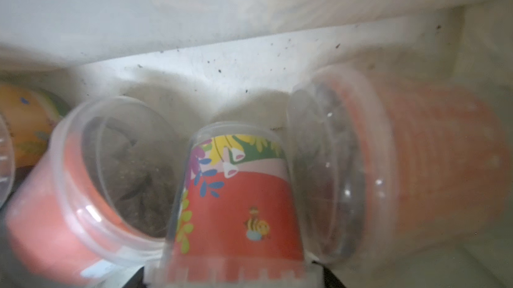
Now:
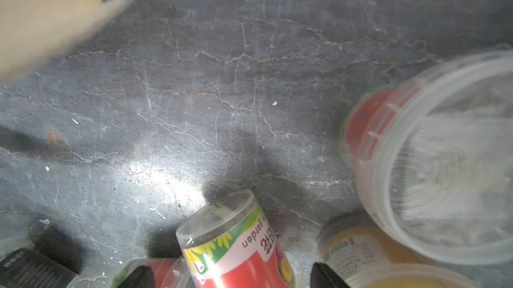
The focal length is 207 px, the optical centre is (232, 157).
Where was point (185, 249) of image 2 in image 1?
moved
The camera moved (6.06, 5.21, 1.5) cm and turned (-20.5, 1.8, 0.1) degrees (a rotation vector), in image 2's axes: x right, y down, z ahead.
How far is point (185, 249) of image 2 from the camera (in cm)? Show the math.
Match in image 1: it moved, so can't triangulate
Depth by eye ≈ 11.7 cm
